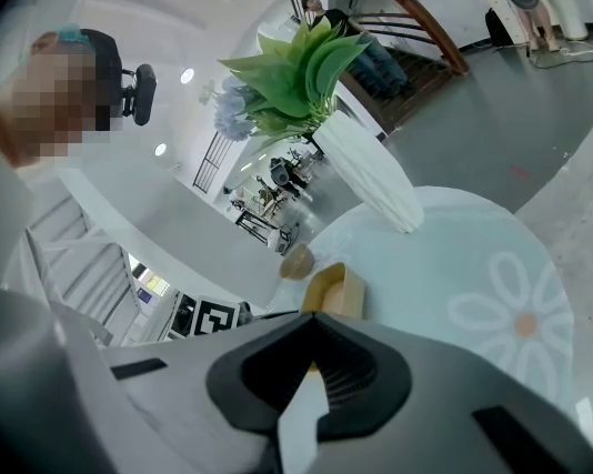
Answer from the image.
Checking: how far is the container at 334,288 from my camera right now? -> ~0.303 m
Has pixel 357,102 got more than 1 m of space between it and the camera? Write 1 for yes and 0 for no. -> 1
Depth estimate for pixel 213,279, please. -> ~0.462 m
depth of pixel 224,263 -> ~0.513 m
